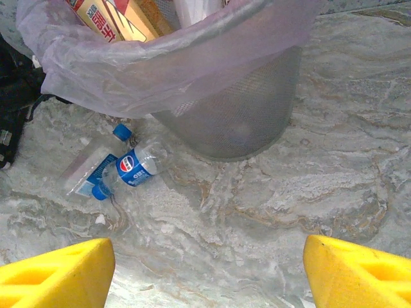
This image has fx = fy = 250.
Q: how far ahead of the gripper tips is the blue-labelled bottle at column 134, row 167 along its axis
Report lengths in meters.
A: 0.286 m
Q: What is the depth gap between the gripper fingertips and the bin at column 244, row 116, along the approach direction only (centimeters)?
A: 20.6 cm
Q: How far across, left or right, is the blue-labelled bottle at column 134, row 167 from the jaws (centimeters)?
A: 11.4 cm left
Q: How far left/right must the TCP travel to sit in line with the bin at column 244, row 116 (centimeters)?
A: 4.3 cm right
